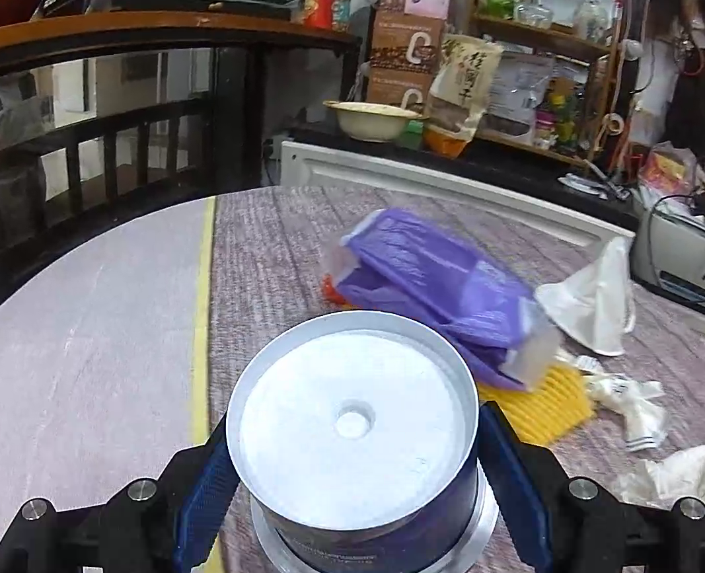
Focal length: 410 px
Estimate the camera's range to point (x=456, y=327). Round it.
The depth is 23 cm.

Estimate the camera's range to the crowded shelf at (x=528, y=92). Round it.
The depth is 81 cm.

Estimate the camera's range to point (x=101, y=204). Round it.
The depth is 108 cm.

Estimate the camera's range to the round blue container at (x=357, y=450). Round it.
The depth is 9 cm.

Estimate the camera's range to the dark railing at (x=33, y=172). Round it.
The depth is 86 cm.

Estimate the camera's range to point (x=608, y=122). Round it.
The depth is 85 cm.

